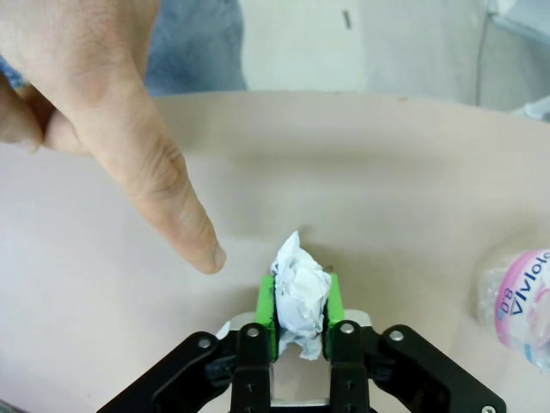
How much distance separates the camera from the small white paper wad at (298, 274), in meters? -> 0.130 m
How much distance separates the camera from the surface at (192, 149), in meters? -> 0.165 m
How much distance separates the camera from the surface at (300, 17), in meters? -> 1.006 m
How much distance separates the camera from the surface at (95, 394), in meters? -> 0.173 m
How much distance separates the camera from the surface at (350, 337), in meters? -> 0.098 m
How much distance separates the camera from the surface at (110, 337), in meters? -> 0.171 m
